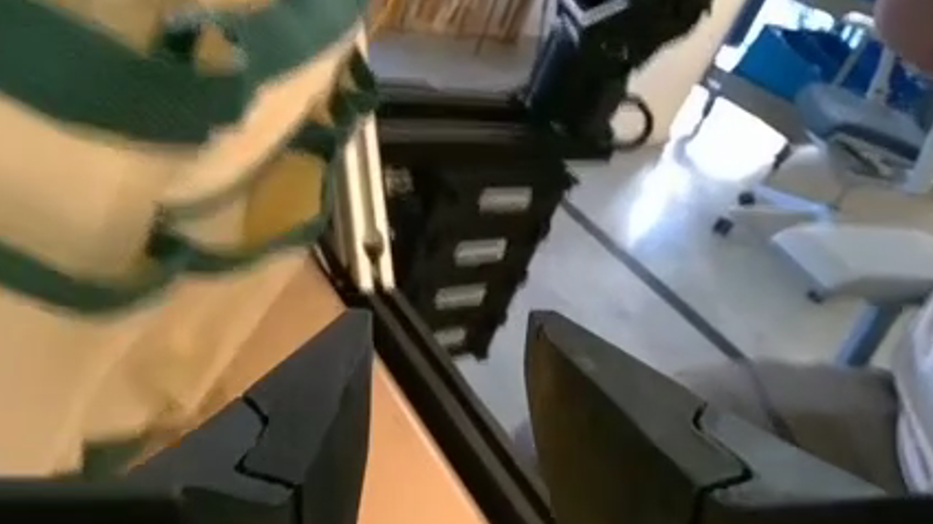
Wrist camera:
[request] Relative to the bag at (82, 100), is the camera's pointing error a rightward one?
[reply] Yes.
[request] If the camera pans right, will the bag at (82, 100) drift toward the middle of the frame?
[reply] No.
